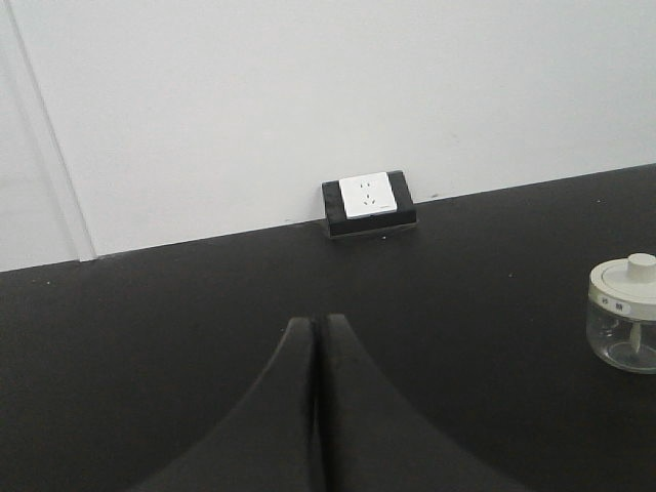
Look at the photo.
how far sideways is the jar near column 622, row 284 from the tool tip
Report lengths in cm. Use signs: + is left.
-26.6
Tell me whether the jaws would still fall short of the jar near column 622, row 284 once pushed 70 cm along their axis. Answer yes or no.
no
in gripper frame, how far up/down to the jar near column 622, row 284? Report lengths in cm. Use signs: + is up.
-13.9
